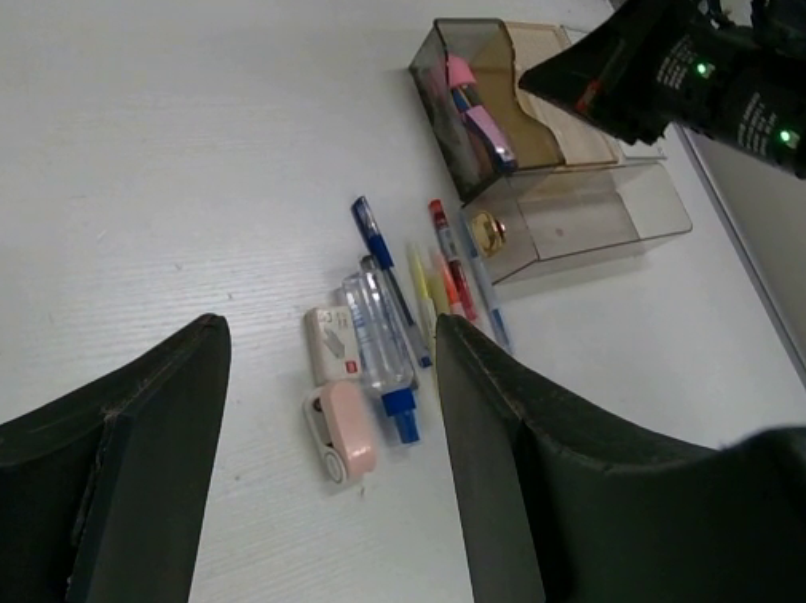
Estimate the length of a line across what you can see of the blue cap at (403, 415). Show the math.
Physical size ≈ 3.6 cm
Edge pixels: (395, 392), (412, 442)
Apparent size = √((412 - 395)² + (442 - 392)²) = 53 px
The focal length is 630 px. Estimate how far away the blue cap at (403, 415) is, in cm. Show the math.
Distance = focal length × physical size / apparent size = 630 × 3.6 / 53 = 42.8 cm
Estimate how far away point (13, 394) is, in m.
0.36
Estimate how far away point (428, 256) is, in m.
0.53
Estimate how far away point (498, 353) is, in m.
0.11
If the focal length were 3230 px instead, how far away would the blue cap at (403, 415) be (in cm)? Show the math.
Distance = focal length × physical size / apparent size = 3230 × 3.6 / 53 = 219.4 cm
